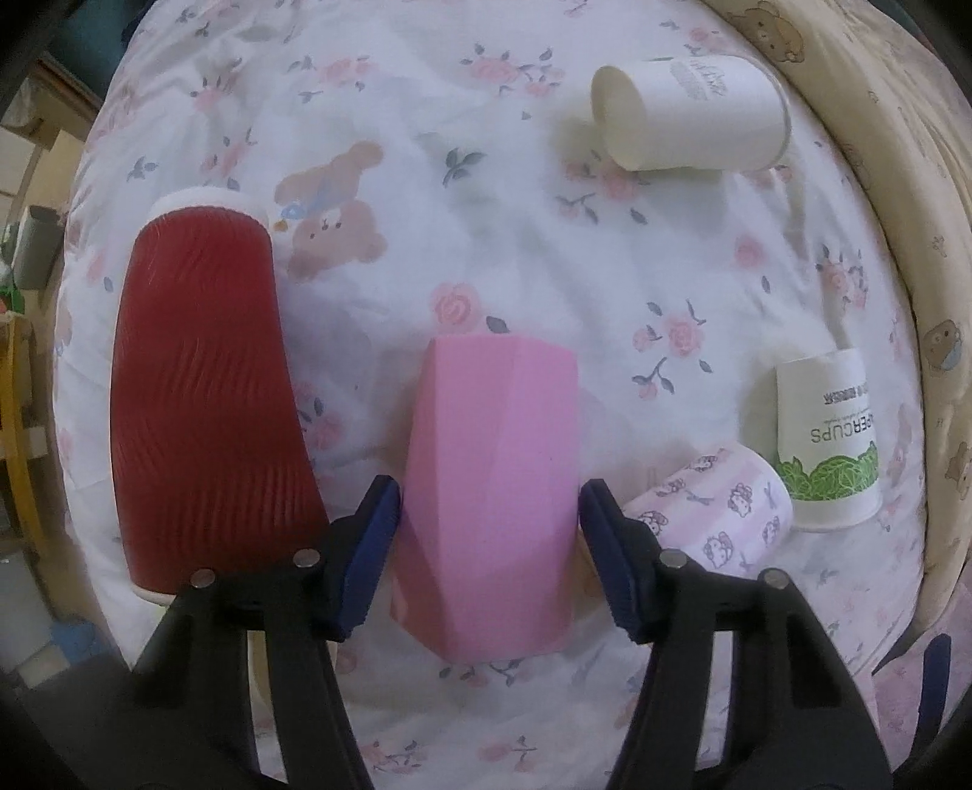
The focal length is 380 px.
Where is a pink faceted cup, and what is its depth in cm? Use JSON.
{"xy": [492, 493], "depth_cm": 9.7}
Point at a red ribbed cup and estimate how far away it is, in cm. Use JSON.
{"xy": [207, 414], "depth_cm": 8.1}
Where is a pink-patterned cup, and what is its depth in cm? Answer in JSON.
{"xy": [717, 517], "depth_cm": 10.0}
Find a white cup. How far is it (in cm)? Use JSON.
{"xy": [693, 116], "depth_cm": 10.2}
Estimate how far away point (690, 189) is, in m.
0.15
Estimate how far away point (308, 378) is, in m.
0.14
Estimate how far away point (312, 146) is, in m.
0.13
